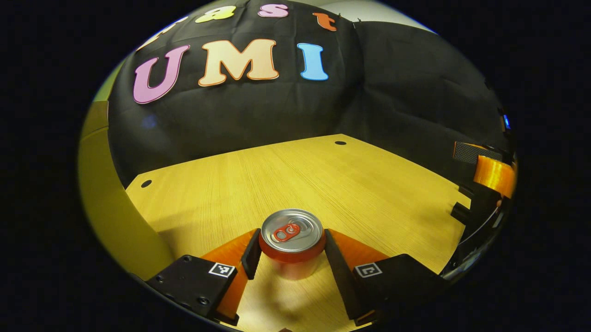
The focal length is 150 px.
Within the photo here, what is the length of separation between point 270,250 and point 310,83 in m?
0.718

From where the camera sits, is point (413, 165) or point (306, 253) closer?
point (306, 253)

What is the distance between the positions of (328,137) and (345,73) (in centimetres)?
42.5

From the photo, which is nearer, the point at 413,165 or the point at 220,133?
the point at 413,165

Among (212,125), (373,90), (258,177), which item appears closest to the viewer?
(258,177)

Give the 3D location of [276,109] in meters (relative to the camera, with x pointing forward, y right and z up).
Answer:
(0.576, -0.078, 0.282)

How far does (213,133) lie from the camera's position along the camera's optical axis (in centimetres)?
50.0

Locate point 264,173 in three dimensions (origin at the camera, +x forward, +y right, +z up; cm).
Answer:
(38.7, -8.3, -1.9)

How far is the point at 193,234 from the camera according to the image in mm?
175

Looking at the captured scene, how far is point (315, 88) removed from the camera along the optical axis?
59.7 centimetres

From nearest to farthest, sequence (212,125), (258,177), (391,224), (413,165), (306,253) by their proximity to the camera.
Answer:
(306,253) → (391,224) → (258,177) → (413,165) → (212,125)

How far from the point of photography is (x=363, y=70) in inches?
22.20

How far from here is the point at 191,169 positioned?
412mm

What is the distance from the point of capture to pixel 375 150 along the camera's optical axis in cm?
56.6

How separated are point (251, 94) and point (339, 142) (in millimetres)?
456

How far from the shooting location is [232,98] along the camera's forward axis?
1.561 feet

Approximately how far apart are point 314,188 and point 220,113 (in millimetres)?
470

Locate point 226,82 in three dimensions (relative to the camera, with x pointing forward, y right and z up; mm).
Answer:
(430, -269, 376)

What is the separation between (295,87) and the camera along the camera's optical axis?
1.848 feet

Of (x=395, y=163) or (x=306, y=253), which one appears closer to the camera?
(x=306, y=253)

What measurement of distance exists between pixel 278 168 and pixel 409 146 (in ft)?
2.346

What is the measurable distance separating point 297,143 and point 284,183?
1.126ft

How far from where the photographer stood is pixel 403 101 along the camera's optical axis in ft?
1.676
